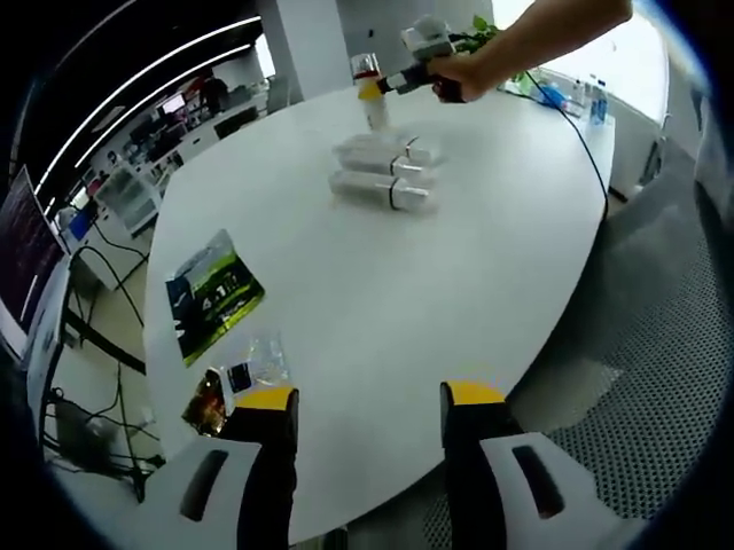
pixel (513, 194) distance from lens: 9.8 inches
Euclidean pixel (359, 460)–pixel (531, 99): 45.1 inches
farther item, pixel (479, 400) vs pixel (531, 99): Pixel (531, 99)
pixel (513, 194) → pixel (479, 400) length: 10.2 inches
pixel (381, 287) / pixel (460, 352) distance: 3.2 inches
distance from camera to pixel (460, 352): 6.1 inches
